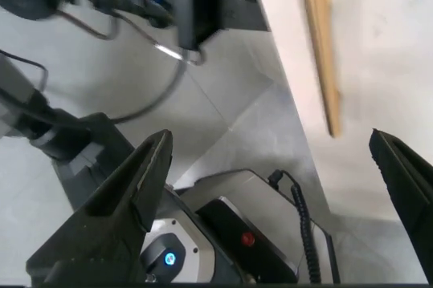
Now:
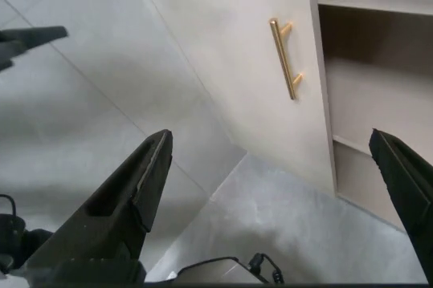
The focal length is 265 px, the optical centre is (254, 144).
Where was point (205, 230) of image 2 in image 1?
[223, 159]
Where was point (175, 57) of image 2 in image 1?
out of view
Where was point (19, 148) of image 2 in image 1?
[36, 31]
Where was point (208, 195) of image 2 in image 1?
[228, 125]
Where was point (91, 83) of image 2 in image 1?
out of view
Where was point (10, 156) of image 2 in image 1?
[28, 40]
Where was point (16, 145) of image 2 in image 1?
[32, 28]
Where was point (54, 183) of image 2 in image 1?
[73, 79]
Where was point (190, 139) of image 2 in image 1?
[213, 57]
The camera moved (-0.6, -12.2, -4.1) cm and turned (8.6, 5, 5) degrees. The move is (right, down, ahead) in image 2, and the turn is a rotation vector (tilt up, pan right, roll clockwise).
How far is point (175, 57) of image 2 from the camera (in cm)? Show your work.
Same point in image 1: out of view, so can't triangulate
Depth ≈ 74.4 cm
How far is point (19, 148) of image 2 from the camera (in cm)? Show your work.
Same point in image 1: (36, 31)
Lens distortion: small
Without the rotation = (36, 31) rotated by (-8.6, -5, -5) degrees = (-2, 89)
Disparity in y = 89 - 148 = -59 px
Pixels from centre = 89 - 144 = -55 px
Depth = (focal length * move down - pixels from centre * move ahead) / disparity = (265 * (-12.2) - (-55) * (-4.1)) / (-59) = (-3233 - 225.5) / (-59) = -3458.5 / (-59) = 58.6 cm
